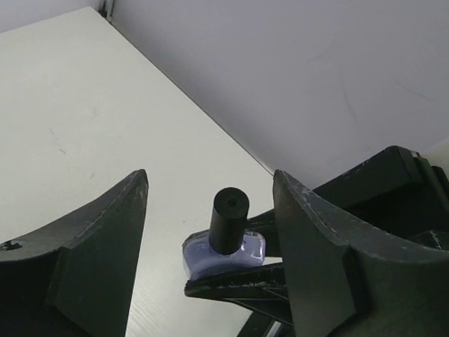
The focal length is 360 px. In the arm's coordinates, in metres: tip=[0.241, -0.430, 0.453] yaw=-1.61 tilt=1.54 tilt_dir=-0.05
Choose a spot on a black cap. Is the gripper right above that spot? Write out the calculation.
Black cap: pixel (231, 201)
Going straight down, the gripper lands at: (99, 334)
Error right in the picture ≈ 0.008 m
Error up in the picture ≈ -0.011 m (measured in the arm's xy plane; from this camera angle, the point appears above the landing spot)
Picture right, in the arm's axes = (cos(yaw), sin(yaw)) = (cos(-1.61), sin(-1.61)) = (-0.039, -0.999)
Picture up, in the arm's axes = (-sin(yaw), cos(yaw)) = (0.999, -0.039)
Move = error right × picture right + error up × picture up = 0.008 × (-0.039, -0.999) + (-0.011) × (0.999, -0.039) = (-0.011, -0.008) m
Target = tip + move = (0.241, -0.430) + (-0.011, -0.008) = (0.230, -0.438) m
Distance to move = √((-0.011)² + (-0.008)²) = 0.014 m
Lined up (within 0.02 m)? 0.014 < 0.02, so yes
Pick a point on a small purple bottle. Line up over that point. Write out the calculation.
Small purple bottle: pixel (223, 248)
Going straight down, the gripper lands at: (99, 334)
Error right in the picture ≈ 0.017 m
Error up in the picture ≈ -0.019 m (measured in the arm's xy plane; from this camera angle, the point appears above the landing spot)
Picture right, in the arm's axes = (cos(yaw), sin(yaw)) = (cos(-1.61), sin(-1.61)) = (-0.039, -0.999)
Picture up, in the arm's axes = (-sin(yaw), cos(yaw)) = (0.999, -0.039)
Move = error right × picture right + error up × picture up = 0.017 × (-0.039, -0.999) + (-0.019) × (0.999, -0.039) = (-0.020, -0.016) m
Target = tip + move = (0.241, -0.430) + (-0.020, -0.016) = (0.221, -0.446) m
Distance to move = √((-0.020)² + (-0.016)²) = 0.026 m
Lined up before moving (within 0.02 m)? 0.026 ≥ 0.02, so no
